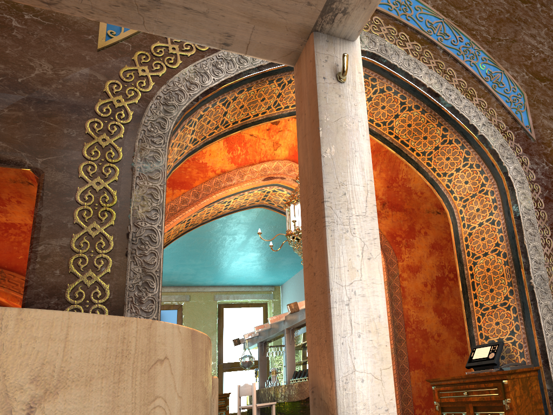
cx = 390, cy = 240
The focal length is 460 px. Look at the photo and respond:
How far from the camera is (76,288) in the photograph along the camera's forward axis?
3.02m

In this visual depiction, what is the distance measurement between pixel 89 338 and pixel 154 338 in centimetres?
8

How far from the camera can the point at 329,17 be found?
1.81 meters

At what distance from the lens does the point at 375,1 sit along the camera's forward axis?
1.76 m

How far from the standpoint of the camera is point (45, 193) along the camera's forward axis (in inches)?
122

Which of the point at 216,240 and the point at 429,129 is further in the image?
the point at 216,240

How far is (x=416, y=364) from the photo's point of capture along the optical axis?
25.3 feet

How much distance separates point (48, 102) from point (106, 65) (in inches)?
20.5

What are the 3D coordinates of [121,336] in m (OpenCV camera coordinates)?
(-0.26, 0.10, 0.46)

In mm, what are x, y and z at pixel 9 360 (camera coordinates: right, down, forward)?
(-300, 96, 368)

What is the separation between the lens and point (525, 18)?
21.8 feet

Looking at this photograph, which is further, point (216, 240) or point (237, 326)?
point (237, 326)

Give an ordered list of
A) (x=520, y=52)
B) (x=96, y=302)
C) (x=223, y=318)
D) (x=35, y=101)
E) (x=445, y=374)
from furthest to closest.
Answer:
(x=223, y=318)
(x=445, y=374)
(x=520, y=52)
(x=35, y=101)
(x=96, y=302)

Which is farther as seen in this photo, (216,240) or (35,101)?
(216,240)

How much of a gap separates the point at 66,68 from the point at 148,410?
3916mm

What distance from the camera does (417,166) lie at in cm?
617

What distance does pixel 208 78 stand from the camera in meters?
3.84

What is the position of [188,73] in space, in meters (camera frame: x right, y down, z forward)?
(-1.65, -1.37, 3.76)

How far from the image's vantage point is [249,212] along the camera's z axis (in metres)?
8.78

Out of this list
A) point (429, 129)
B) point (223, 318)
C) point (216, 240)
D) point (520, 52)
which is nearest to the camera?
point (429, 129)

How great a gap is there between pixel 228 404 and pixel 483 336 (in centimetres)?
966

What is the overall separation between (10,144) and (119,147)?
634 millimetres

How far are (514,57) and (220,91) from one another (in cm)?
403
